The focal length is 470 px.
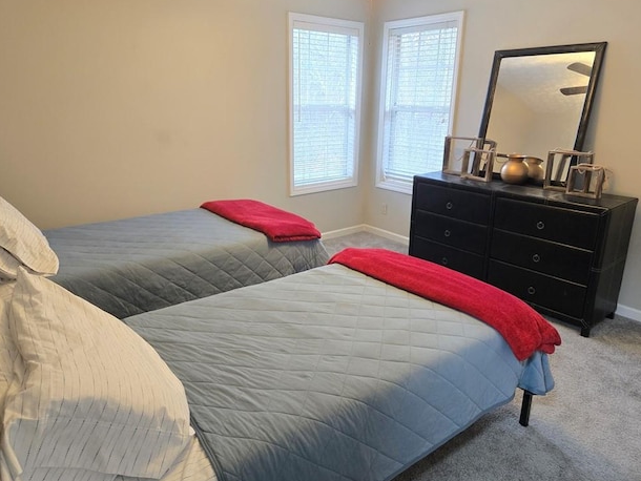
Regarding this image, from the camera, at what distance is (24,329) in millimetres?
1171

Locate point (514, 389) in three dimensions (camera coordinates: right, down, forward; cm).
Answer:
(78, 60, 190)

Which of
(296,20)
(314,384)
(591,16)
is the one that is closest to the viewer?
(314,384)

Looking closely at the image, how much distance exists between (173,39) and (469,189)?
2.33 m

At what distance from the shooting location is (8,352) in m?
1.18

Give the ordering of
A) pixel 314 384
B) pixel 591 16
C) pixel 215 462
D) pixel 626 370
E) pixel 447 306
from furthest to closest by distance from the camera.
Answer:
pixel 591 16 → pixel 626 370 → pixel 447 306 → pixel 314 384 → pixel 215 462

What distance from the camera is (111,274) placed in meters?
2.27

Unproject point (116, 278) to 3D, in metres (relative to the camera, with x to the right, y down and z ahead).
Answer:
(-0.99, 0.19, 2.27)

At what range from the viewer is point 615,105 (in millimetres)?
2968

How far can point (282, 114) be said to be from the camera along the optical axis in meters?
4.00

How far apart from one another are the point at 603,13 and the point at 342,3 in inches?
81.3

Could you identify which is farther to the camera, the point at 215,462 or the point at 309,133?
the point at 309,133

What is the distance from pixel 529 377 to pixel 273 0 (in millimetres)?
3260

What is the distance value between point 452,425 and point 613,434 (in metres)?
0.96

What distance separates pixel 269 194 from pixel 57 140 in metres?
1.68

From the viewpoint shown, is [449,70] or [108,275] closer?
[108,275]

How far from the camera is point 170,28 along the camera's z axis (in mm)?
3275

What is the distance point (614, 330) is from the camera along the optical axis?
2961mm

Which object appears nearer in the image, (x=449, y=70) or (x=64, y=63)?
(x=64, y=63)

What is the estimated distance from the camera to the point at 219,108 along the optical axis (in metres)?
3.64

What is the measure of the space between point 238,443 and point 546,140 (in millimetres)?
2990

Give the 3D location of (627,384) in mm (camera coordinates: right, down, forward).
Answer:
(1570, 738, 2416)

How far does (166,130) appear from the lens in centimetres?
343
